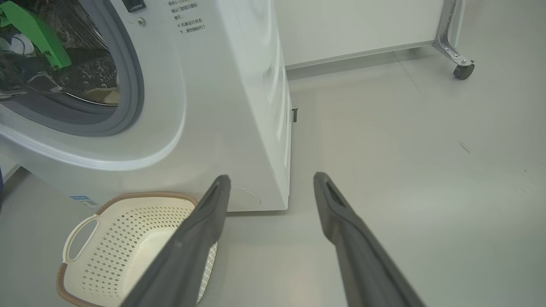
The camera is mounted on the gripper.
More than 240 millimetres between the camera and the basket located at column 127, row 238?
yes
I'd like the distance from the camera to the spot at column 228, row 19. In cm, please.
23.5 centimetres
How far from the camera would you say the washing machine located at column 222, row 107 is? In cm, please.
30.5 centimetres
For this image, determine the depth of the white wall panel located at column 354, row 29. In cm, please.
80.6 centimetres
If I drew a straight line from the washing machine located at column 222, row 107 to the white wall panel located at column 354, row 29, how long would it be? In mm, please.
782 millimetres
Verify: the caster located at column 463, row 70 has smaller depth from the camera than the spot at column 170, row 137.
no
